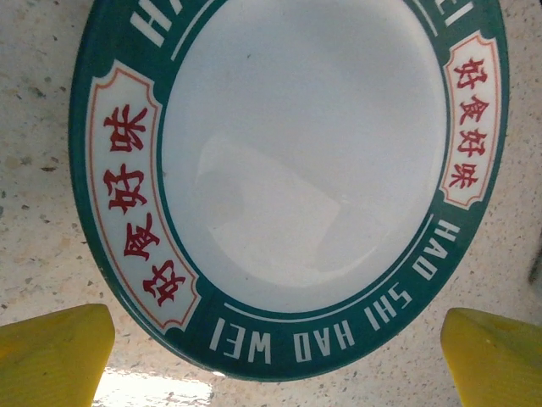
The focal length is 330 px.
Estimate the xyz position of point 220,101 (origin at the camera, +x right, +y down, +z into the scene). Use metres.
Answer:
(-0.018, -0.036, 0.118)

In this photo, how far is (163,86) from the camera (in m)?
0.10

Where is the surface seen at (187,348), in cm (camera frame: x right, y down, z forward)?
(-3.0, 5.2, 11.8)

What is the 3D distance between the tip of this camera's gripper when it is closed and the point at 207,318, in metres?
0.04

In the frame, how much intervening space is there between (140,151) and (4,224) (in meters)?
0.05

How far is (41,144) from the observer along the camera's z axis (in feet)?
0.35

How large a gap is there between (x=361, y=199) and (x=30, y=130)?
0.14m

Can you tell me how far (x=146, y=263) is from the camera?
0.360ft

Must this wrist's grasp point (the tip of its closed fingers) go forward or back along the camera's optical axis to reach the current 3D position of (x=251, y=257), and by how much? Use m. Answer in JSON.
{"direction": "forward", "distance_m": 0.049}

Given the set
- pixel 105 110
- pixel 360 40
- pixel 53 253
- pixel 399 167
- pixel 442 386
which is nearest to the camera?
pixel 105 110

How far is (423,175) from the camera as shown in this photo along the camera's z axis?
17.7cm

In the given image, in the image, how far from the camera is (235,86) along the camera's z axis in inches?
4.72

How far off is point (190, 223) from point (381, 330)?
115 millimetres

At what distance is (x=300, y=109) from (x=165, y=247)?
2.97 inches

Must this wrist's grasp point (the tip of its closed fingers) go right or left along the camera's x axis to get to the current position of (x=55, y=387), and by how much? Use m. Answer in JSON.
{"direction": "left", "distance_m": 0.049}

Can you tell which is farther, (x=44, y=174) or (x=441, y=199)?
(x=441, y=199)

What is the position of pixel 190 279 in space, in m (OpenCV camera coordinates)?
(-0.030, 0.029, 0.125)

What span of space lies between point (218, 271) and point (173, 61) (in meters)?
0.08

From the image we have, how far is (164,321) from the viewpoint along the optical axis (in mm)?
114

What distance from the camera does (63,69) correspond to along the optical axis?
10.6 cm

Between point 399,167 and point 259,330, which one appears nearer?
point 259,330

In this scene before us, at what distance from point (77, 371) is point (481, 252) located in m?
0.27

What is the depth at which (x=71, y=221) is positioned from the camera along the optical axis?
0.387 feet

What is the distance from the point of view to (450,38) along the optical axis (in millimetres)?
154

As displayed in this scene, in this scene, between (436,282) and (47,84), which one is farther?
(436,282)

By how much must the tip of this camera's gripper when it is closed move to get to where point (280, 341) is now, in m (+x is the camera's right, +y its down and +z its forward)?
(0.003, 0.027, 0.053)

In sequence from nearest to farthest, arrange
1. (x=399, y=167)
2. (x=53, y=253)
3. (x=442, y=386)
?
1. (x=53, y=253)
2. (x=399, y=167)
3. (x=442, y=386)
